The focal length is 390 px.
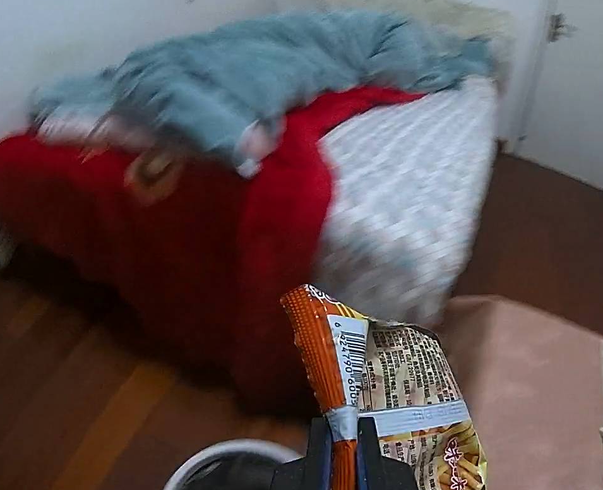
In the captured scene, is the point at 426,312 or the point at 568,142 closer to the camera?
the point at 426,312

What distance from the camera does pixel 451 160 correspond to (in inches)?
32.56

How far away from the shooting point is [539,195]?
74.34 inches

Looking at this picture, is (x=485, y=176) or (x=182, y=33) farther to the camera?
(x=182, y=33)

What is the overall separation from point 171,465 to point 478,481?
2.631 ft

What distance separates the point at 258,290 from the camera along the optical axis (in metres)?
0.64

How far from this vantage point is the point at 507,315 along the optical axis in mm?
498

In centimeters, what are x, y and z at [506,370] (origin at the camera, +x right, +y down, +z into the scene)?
(25.8, 15.0, 41.9)

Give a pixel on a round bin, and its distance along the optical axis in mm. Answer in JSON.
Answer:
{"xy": [185, 468], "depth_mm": 463}

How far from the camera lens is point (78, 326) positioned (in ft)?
3.46

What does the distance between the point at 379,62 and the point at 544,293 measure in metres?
1.04

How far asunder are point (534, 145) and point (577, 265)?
122.7 centimetres

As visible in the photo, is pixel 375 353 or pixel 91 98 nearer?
pixel 375 353

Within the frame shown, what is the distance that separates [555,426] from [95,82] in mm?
1482

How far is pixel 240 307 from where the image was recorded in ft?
2.21

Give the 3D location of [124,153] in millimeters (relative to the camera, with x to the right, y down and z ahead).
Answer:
(-389, -218, 785)

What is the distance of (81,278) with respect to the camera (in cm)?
123.1

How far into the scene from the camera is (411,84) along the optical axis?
4.476ft

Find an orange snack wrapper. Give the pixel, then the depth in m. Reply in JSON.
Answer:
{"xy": [388, 386], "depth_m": 0.131}
